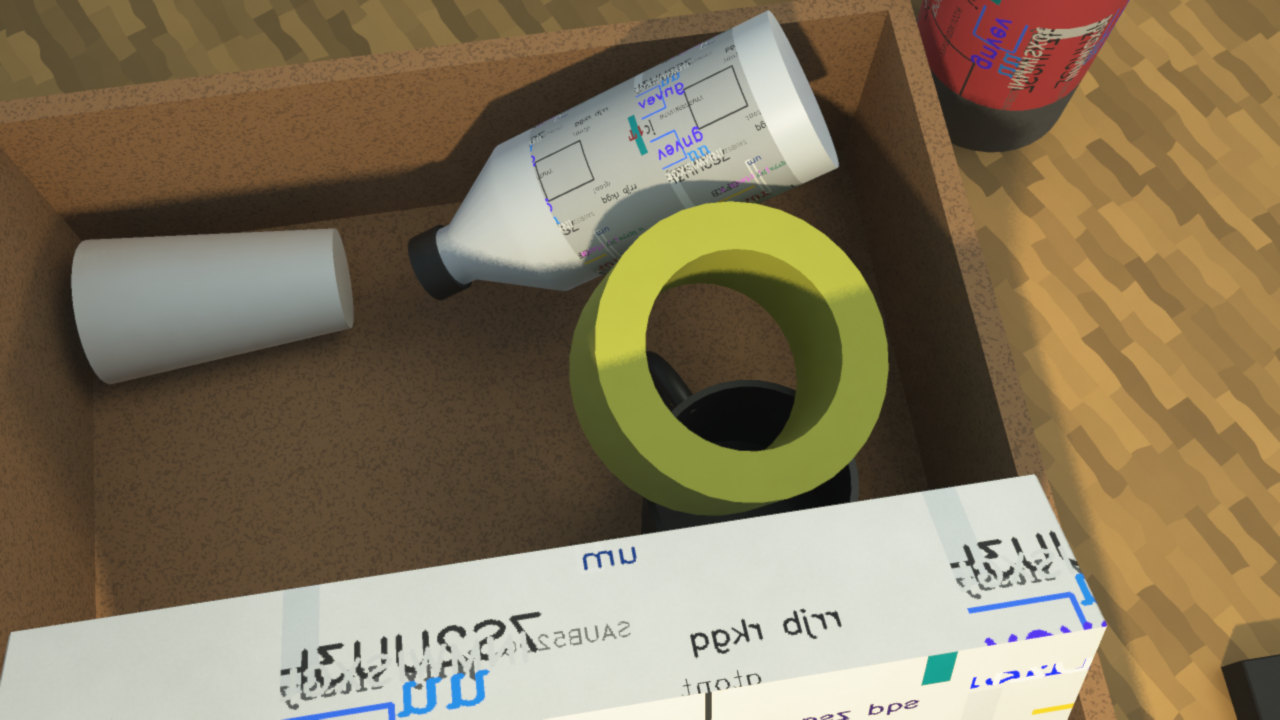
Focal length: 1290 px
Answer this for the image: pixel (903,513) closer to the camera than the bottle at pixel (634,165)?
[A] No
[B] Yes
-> B
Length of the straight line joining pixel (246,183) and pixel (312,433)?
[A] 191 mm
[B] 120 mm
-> B
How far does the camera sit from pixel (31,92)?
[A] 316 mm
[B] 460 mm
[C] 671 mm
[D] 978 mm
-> C
